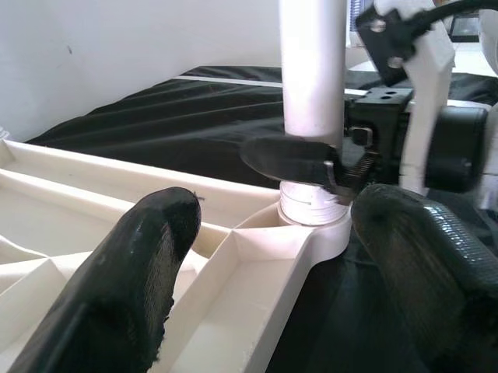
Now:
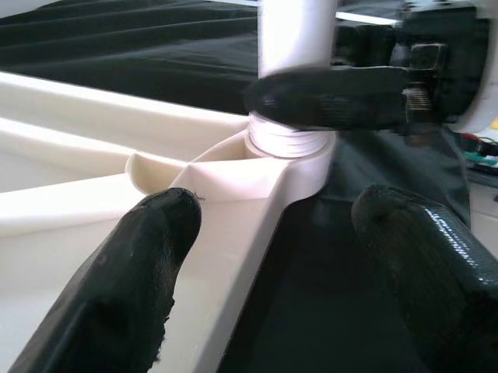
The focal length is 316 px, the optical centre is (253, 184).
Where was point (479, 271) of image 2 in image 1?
on the gripper
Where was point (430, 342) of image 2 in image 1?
on the gripper
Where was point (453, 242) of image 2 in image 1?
on the gripper
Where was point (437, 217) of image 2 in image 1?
on the gripper
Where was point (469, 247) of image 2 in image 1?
on the gripper
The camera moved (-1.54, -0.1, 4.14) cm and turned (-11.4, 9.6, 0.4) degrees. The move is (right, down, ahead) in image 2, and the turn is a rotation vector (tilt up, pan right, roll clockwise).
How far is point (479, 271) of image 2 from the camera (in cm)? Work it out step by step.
In image 1: it moves with the camera, so can't triangulate
Estimated depth: about 5.8 cm
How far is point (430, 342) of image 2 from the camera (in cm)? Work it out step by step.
In image 1: it moves with the camera, so can't triangulate
Estimated depth: about 6.6 cm
